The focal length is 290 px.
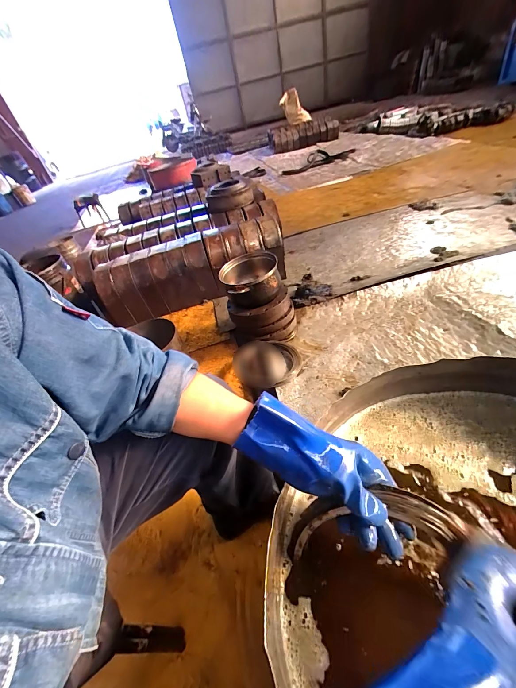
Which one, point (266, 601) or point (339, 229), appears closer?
point (266, 601)

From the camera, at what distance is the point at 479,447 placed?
44.5 centimetres

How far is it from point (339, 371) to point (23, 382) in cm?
86.1

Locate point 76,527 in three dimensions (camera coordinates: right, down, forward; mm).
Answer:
(-172, 174, 271)

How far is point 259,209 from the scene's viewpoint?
1556 millimetres

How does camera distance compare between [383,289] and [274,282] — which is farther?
[383,289]

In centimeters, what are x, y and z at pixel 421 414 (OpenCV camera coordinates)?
(28.6, 12.3, 50.0)

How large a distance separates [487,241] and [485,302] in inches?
24.08

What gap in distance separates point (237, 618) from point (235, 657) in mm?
54

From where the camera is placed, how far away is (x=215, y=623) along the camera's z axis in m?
0.578

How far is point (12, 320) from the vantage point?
218 mm

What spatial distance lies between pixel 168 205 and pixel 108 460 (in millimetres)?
2275

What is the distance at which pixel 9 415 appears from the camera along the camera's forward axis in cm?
21.4

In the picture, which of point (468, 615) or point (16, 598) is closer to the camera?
point (16, 598)

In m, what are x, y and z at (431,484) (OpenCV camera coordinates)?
(0.254, 0.205, 0.418)

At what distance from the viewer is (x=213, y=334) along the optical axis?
1249mm

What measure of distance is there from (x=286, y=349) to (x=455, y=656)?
0.849 metres

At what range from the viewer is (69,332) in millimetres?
262

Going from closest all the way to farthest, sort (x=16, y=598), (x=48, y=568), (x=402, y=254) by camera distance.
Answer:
(x=16, y=598), (x=48, y=568), (x=402, y=254)

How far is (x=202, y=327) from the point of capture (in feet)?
4.293

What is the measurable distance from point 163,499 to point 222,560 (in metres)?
0.344

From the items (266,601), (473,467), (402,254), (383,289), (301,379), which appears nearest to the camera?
(266,601)

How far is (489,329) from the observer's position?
0.984 metres
